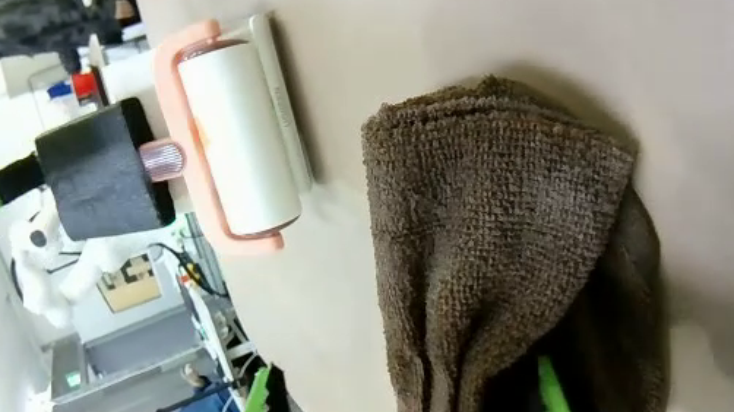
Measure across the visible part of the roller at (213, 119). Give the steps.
True size ≈ 13.0 cm
Edges: (188, 28), (251, 253)
Size in the image = sqrt((251 - 188)^2 + (253 - 28)^2) = 234 px
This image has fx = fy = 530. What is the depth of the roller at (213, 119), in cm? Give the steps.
Depth = focal length * true size / size in the image = 530 * 13.0 / 234 = 29.4 cm
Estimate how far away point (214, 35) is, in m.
0.272
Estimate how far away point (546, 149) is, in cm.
11.7
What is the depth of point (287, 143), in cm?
29.3
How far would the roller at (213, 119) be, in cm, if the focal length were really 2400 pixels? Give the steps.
Depth = focal length * true size / size in the image = 2400 * 13.0 / 234 = 133.3 cm
